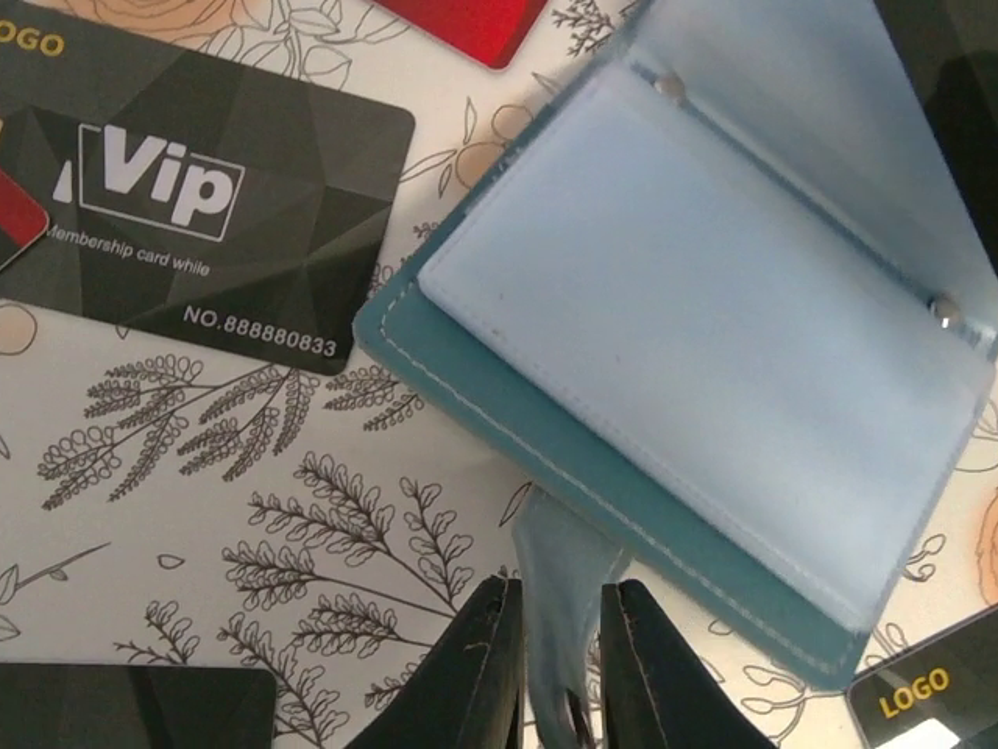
To widen the gap between the red card at [488, 39] and the black VIP card at [208, 170] by moving only the black VIP card at [208, 170], should it be shoved left or right in the image? Return JSON.
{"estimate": "left"}
If you stuck a marker halfway between the red card at [488, 39] and the black VIP card at [208, 170], which side of the marker would the black VIP card at [208, 170] be on, left or right? Return JSON.
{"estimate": "left"}
